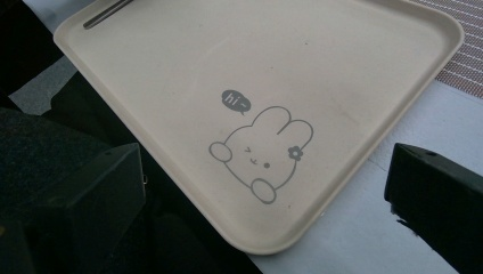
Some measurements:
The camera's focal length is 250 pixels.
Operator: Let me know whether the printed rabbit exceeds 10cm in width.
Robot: no
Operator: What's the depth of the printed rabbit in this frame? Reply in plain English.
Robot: Close to 19.5cm.
